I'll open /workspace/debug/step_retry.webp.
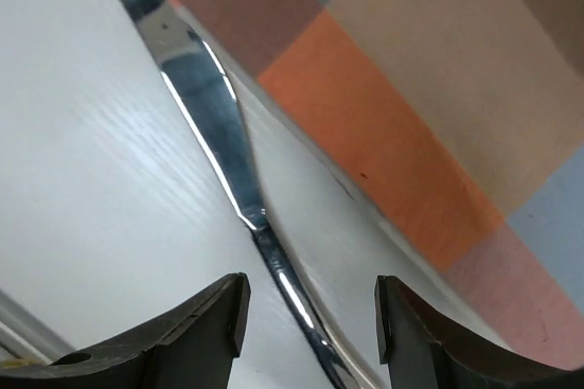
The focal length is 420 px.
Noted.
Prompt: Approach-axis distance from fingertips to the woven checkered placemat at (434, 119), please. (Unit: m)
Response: 0.05 meters

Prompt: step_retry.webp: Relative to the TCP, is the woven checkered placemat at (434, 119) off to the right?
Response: yep

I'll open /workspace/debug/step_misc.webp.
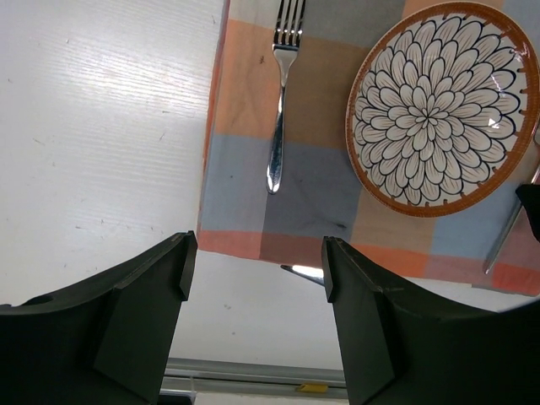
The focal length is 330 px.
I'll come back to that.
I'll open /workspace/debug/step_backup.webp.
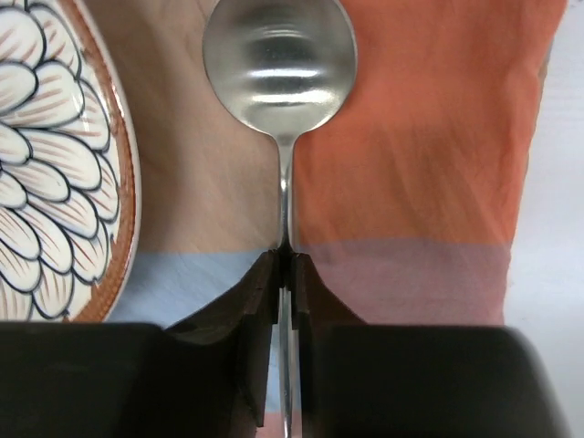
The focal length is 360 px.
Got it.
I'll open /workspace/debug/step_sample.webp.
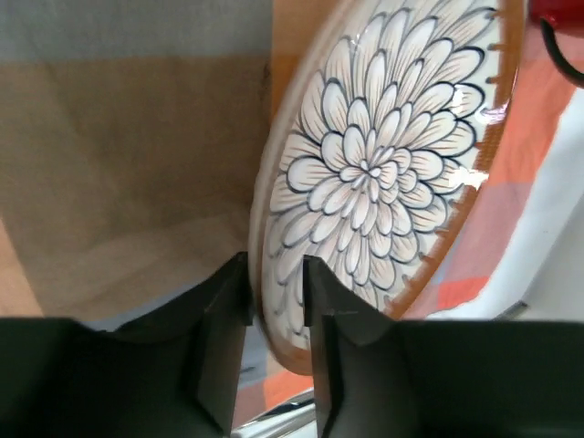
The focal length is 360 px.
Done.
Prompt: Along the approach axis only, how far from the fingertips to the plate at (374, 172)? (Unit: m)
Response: 0.07 meters

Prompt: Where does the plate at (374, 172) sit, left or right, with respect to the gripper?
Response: right

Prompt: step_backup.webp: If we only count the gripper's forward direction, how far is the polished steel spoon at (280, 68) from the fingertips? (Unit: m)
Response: 0.03 meters

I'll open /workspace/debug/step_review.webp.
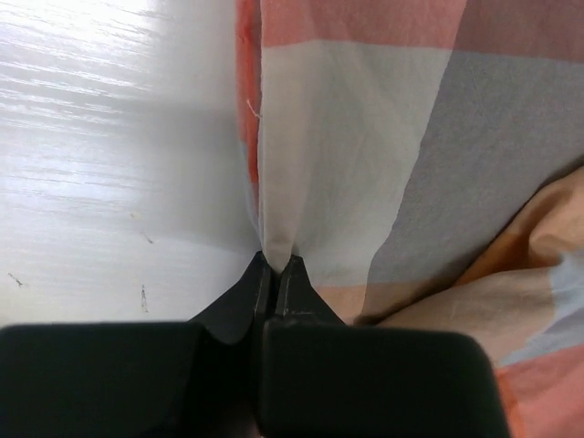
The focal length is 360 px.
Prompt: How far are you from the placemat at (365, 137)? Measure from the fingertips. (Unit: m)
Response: 0.06 meters

